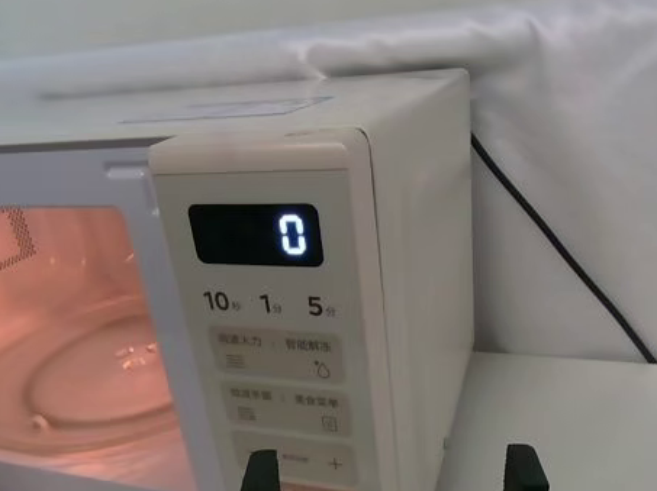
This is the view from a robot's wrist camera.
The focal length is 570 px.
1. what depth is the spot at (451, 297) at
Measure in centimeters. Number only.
38.4
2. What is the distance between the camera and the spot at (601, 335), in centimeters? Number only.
48.9
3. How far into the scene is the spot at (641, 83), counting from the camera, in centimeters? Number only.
40.2
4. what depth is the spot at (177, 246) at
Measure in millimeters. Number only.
230
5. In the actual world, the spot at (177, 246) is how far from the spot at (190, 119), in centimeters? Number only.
7.6
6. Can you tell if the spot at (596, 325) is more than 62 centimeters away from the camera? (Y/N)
N.
